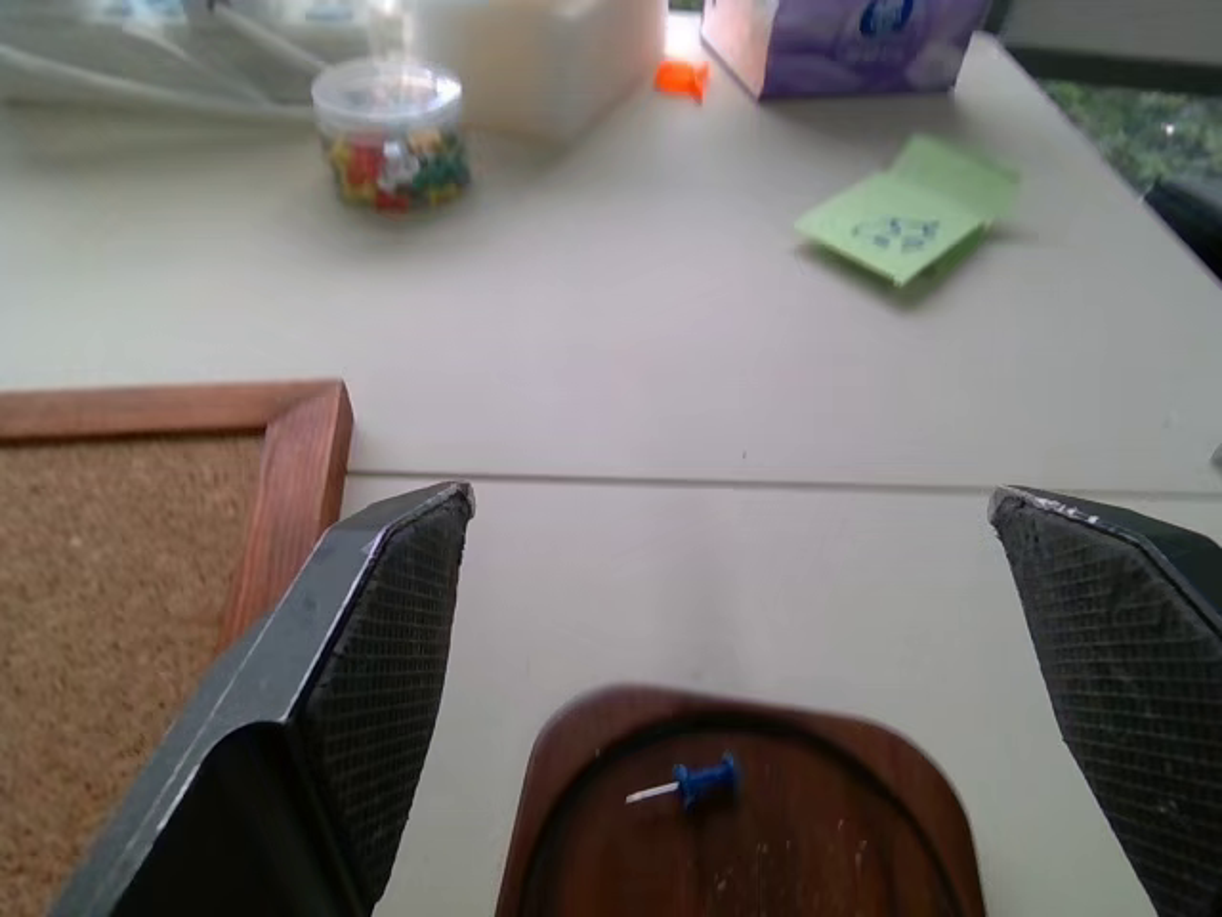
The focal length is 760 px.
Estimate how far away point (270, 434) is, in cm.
20.5
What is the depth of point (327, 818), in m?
0.060
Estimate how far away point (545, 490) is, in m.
0.209
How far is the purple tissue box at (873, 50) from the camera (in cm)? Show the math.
Actual size ~ 14.6 cm
Opposite edges: (711, 50), (965, 50)
Size in the image = 965 - 711 = 254 px
Depth = focal length * actual size / size in the image = 760 * 14.6 / 254 = 43.7 cm
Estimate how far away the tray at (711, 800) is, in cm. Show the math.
Actual size ~ 8.9 cm
Opposite edges: (520, 800), (959, 800)
Size in the image = 959 - 520 = 439 px
Depth = focal length * actual size / size in the image = 760 * 8.9 / 439 = 15.4 cm
